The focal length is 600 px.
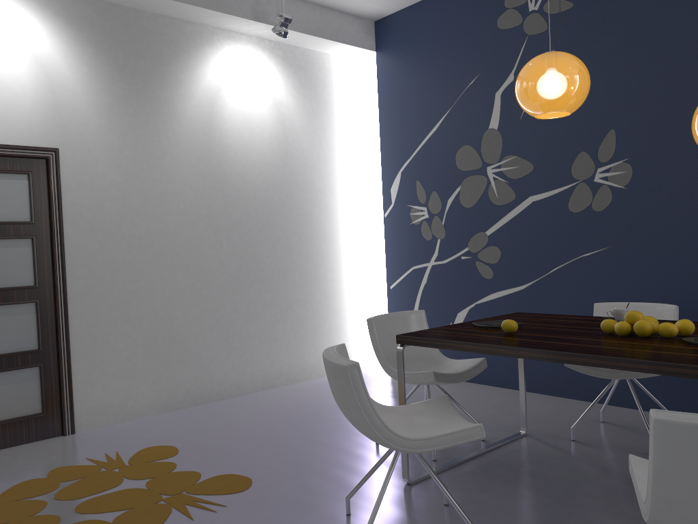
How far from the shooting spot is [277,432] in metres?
4.18

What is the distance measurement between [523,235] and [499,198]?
0.38 meters

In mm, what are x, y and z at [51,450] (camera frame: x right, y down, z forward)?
(-1974, 1250, 4010)

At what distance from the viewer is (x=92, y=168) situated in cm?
449

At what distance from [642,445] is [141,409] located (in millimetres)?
3539

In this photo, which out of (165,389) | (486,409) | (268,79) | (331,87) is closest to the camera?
(486,409)

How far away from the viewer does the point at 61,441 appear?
4198mm

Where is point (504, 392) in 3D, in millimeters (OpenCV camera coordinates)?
(1275, 1073, 4970)

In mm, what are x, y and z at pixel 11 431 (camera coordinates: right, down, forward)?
(-2306, 1156, 4127)

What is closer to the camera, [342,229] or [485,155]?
[485,155]

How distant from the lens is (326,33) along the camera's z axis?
5.63 metres

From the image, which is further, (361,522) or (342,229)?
(342,229)

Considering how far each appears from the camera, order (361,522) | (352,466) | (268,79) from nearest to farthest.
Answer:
(361,522), (352,466), (268,79)

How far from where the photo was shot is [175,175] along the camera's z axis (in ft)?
16.2

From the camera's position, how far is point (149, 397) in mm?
4757

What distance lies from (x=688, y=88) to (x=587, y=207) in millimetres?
1012

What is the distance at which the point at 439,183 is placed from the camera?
218 inches

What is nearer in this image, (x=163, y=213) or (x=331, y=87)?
(x=163, y=213)

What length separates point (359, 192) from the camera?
6.29 m

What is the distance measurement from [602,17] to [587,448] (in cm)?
299

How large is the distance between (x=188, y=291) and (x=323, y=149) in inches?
78.2

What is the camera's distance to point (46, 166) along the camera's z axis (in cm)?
430

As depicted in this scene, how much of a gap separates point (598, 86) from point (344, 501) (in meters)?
3.37
